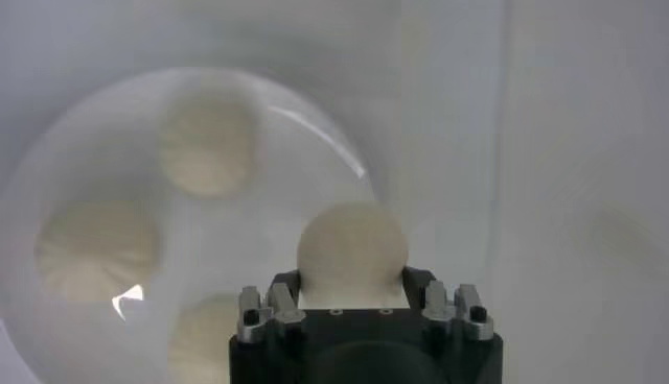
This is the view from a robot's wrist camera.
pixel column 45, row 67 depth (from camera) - 10.8 inches.
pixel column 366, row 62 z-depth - 14.5 inches.
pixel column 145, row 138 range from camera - 11.6 inches.
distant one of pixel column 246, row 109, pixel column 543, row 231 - Pixel column 543, row 231.
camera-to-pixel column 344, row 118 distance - 14.2 inches.
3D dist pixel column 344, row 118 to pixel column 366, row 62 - 2.6 inches.
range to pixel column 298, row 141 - 13.3 inches.
